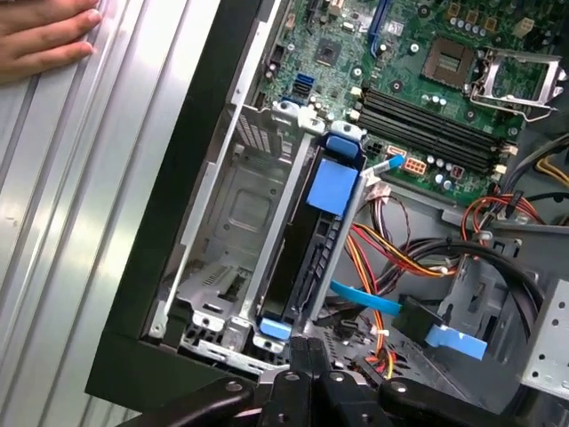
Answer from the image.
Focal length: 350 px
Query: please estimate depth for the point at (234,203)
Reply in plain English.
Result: The camera's distance to the point at (234,203) comes out to 34.3 cm.
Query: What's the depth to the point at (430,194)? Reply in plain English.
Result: The point at (430,194) appears at a camera distance of 33.8 cm.
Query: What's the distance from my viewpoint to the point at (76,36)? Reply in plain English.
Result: From the viewpoint of this photo, the point at (76,36) is 33.3 cm away.
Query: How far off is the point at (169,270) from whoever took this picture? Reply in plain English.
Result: Along the camera's viewing axis, the point at (169,270) is 17.8 cm out.
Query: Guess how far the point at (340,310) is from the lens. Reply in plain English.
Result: The range from the camera to the point at (340,310) is 27.9 cm.
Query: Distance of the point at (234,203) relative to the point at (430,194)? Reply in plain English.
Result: The estimated distance from the point at (234,203) to the point at (430,194) is 19.0 cm.
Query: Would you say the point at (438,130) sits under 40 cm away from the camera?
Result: Yes
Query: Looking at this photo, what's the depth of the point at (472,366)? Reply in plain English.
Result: Along the camera's viewing axis, the point at (472,366) is 28.0 cm out.
